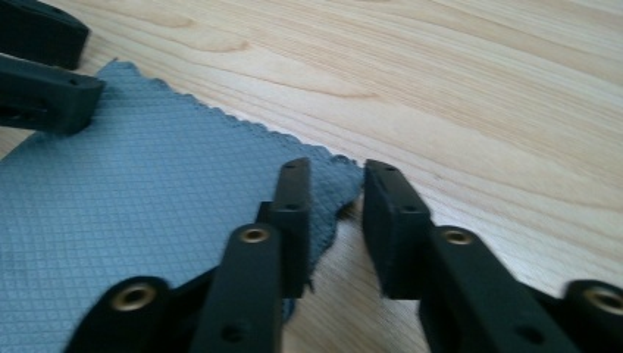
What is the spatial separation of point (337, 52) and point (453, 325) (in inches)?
4.82

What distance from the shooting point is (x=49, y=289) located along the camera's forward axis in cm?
8.7

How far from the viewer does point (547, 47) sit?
0.146 metres

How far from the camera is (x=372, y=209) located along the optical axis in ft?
0.280

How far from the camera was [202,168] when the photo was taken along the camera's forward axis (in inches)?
4.04

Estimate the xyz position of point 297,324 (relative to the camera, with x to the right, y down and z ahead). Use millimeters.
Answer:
(-4, 45, 97)

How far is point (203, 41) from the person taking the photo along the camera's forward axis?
151mm

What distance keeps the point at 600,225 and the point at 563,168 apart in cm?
2.3

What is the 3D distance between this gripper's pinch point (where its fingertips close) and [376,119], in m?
0.039

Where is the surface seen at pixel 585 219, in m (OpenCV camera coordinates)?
(0.095, 0.015, 0.110)

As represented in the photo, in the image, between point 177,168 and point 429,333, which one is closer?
point 429,333

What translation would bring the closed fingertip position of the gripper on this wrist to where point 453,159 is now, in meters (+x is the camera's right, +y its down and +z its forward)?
(0.045, -0.013, 0.009)

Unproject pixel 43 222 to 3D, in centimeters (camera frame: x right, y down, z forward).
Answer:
(-8.0, 1.4, 9.5)

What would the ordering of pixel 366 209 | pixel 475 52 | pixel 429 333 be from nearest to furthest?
pixel 429 333 → pixel 366 209 → pixel 475 52

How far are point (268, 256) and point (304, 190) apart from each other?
21 millimetres

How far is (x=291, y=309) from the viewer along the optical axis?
9.9 cm

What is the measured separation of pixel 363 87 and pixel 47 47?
0.134 metres

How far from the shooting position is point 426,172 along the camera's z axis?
0.390ft

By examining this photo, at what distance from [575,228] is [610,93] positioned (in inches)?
2.71

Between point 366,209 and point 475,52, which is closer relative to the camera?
point 366,209

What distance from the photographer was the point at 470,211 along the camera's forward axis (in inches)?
4.41

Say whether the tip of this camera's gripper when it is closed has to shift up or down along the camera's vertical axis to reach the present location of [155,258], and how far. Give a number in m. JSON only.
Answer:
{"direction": "down", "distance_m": 0.017}

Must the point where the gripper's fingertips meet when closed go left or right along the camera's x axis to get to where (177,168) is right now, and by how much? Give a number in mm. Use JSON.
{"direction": "left", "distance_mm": 52}

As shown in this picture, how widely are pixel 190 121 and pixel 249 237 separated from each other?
6.4 cm

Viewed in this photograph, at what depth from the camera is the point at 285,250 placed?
72mm

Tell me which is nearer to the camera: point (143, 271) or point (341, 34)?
point (143, 271)

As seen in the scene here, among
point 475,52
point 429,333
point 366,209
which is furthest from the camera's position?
point 475,52
